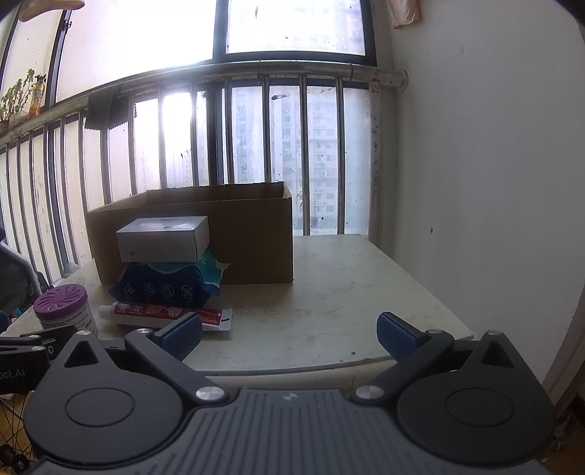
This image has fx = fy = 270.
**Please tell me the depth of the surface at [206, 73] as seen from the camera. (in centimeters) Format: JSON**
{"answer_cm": 74}

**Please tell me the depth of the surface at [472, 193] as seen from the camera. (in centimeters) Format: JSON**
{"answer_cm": 49}

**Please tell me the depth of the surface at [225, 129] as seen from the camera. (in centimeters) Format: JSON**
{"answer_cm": 85}

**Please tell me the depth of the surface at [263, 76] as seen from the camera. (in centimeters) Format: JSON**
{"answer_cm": 78}

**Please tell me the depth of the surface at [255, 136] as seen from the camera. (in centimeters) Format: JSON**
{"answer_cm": 88}

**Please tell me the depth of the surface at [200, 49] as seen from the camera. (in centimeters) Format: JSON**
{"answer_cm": 80}

